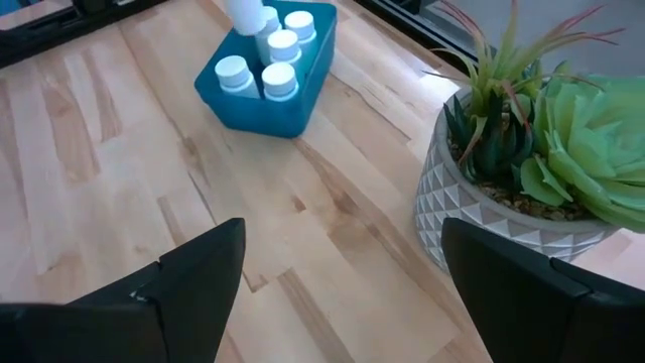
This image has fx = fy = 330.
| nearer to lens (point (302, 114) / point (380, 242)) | Point (380, 242) |
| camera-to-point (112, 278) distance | 320 millimeters |
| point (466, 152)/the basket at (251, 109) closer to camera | Point (466, 152) |
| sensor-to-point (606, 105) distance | 177 millimeters |
